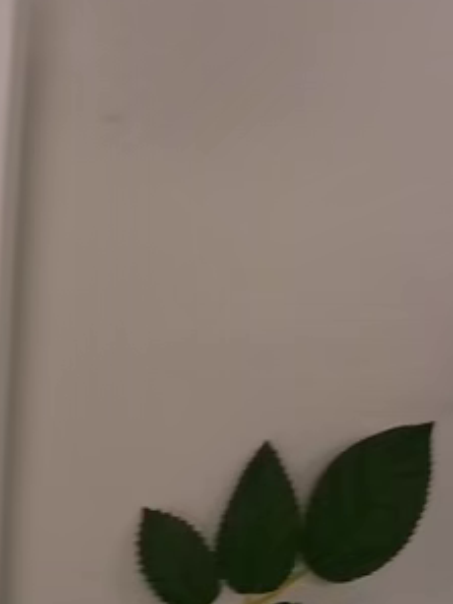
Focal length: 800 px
**At which pixel can you see the loose leaf sprig, and how far away, in inches?**
(275, 576), 12.0 inches

**Quick one: depth of the point at (55, 399)? Tell me briefly.**
The camera is 11.2 inches from the point at (55, 399).

**If I'm looking through this camera, how far away is the point at (206, 363)? Tell me briefly.**
It's about 11.9 inches away.

